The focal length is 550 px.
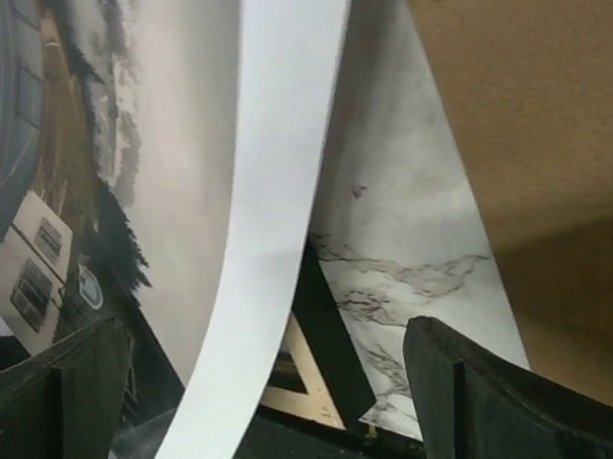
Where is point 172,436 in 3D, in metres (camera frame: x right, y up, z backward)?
(-0.065, -0.100, -0.256)

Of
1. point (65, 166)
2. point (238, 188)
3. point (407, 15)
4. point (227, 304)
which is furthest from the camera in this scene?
point (65, 166)

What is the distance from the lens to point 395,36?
5.63 inches

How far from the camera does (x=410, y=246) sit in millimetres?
172

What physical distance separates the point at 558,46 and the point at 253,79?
0.293 feet

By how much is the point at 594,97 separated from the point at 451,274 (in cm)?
6.8

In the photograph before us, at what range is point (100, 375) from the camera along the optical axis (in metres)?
0.119

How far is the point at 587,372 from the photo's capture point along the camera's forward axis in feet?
0.460

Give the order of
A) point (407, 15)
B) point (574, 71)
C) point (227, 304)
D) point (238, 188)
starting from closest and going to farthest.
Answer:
point (574, 71), point (407, 15), point (238, 188), point (227, 304)

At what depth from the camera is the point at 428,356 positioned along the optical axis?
4.87 inches

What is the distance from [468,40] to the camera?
12.6 cm

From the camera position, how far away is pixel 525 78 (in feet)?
0.395

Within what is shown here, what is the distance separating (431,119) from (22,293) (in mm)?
287

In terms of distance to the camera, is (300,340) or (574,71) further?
(300,340)

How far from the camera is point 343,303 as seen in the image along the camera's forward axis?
0.212m

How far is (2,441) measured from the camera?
0.078 metres

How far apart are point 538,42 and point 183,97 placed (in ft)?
0.416

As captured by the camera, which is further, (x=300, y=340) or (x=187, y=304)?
(x=187, y=304)

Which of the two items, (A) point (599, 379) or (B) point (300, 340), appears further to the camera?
(B) point (300, 340)

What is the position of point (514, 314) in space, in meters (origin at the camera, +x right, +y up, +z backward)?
(0.057, -0.023, -0.149)

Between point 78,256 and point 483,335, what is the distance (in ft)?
0.712

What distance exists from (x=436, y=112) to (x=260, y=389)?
129 mm

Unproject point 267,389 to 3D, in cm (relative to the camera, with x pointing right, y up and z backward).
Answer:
(-1.8, -7.6, -25.3)
